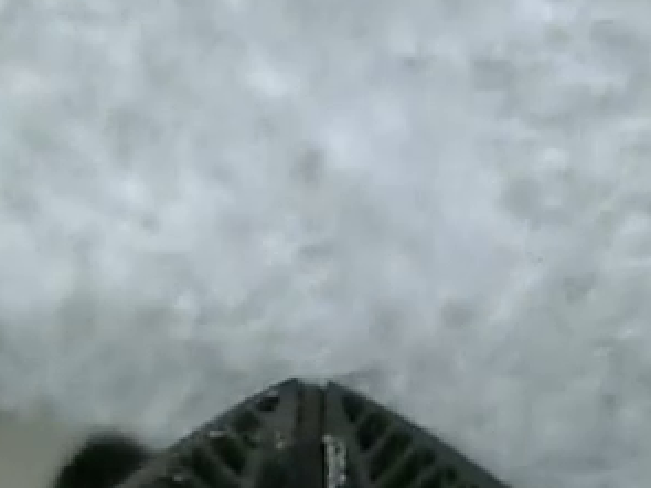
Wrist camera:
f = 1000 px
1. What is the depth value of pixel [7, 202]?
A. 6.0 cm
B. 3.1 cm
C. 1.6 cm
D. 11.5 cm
D. 11.5 cm
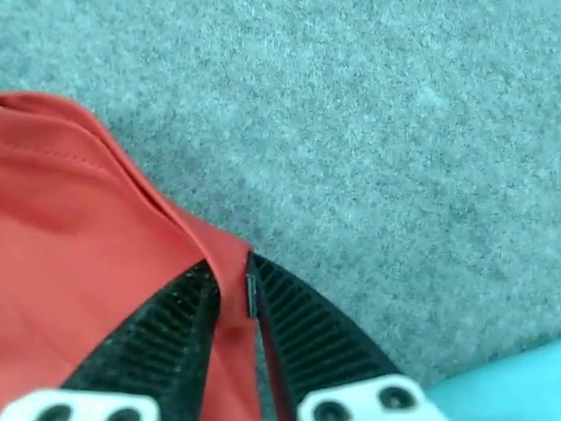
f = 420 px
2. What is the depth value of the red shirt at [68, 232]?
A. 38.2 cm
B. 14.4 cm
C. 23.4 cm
B. 14.4 cm
